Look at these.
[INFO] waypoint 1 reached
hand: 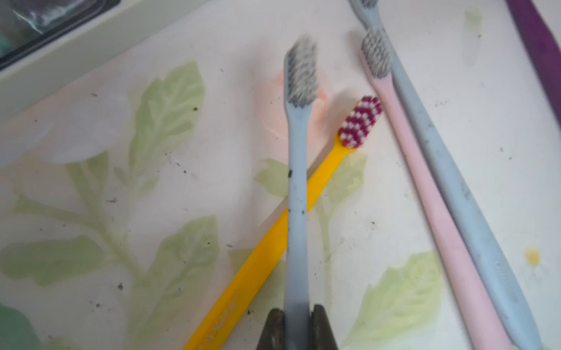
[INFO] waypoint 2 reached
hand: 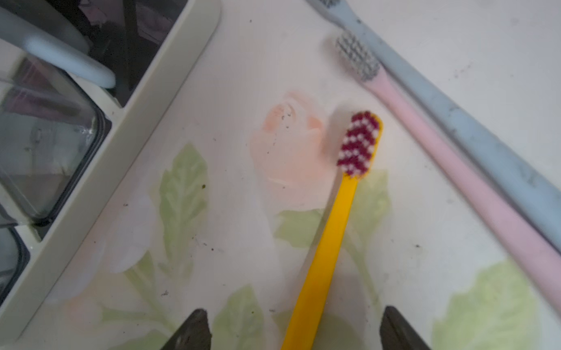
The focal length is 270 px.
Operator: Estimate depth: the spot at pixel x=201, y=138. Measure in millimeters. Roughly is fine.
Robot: Roughly 139 millimetres from the viewpoint.
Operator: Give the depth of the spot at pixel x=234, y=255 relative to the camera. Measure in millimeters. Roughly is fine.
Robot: The camera is 130 millimetres from the spot at pixel x=234, y=255.
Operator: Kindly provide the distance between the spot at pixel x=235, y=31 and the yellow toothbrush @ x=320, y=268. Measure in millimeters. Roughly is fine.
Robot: Just about 112 millimetres.
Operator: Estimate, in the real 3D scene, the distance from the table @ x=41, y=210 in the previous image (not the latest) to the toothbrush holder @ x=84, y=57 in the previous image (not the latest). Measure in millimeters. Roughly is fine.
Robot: ~67 millimetres
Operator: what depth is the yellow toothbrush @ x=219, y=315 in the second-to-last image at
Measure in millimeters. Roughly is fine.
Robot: 116 millimetres from the camera.
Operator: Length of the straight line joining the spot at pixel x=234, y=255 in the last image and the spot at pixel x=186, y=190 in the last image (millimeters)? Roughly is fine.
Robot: About 39 millimetres.
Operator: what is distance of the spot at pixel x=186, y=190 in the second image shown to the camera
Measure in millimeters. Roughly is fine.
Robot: Looks like 140 millimetres.
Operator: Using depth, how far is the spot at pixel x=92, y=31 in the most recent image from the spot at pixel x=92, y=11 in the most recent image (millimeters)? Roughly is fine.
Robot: roughly 10 millimetres
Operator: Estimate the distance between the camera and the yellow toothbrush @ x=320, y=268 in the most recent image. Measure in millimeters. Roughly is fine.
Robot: 112 millimetres or so.
